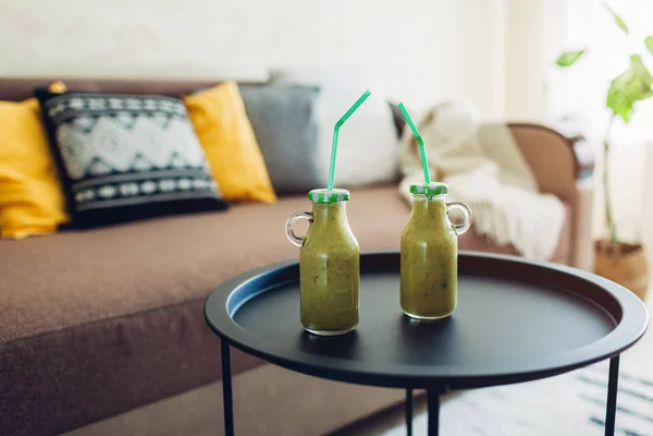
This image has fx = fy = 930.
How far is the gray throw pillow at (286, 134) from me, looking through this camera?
~2.75 meters
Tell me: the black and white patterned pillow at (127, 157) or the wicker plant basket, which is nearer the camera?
The black and white patterned pillow
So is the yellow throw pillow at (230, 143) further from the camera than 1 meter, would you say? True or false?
True
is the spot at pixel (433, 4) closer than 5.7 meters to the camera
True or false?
True
